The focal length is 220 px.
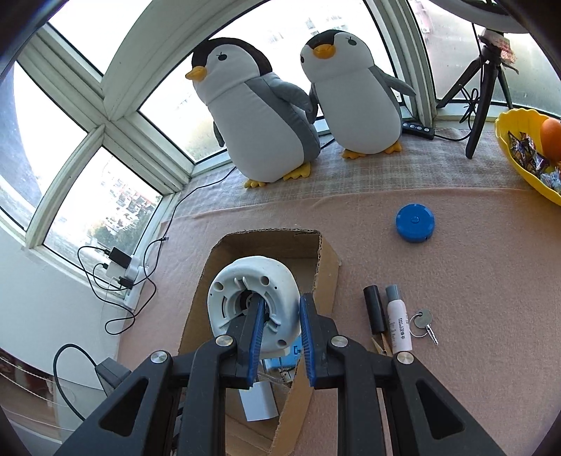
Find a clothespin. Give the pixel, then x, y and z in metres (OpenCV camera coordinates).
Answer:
[380, 346], at (0.098, 0.101, 0.181)

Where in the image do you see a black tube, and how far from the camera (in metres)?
(375, 309), 0.198 metres

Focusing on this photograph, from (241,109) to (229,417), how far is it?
1.481 ft

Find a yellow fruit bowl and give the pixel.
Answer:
[519, 158]

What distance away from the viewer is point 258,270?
0.372ft

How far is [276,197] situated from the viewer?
1.264 feet

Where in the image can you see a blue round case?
(414,223)

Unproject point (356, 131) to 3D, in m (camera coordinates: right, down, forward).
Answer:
(0.113, -0.170, 0.284)

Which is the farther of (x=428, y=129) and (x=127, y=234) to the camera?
(x=127, y=234)

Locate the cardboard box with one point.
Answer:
[326,267]

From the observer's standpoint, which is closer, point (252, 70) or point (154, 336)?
point (252, 70)

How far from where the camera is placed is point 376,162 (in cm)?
30.8

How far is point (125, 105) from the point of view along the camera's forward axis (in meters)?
0.375

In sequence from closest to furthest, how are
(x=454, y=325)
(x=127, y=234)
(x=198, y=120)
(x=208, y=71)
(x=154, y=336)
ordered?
(x=454, y=325)
(x=208, y=71)
(x=154, y=336)
(x=198, y=120)
(x=127, y=234)

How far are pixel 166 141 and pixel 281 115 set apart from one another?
45.3 cm

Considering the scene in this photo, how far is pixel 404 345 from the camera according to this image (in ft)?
0.531

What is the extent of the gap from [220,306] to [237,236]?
0.174 metres

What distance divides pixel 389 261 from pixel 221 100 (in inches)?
13.28

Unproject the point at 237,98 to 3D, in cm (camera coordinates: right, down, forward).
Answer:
(-6.8, -22.5, 27.7)

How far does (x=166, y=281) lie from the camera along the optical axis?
44.7cm

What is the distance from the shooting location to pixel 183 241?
1.597ft

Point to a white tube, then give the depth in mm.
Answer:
[398, 323], 175 mm

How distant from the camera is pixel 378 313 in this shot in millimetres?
195
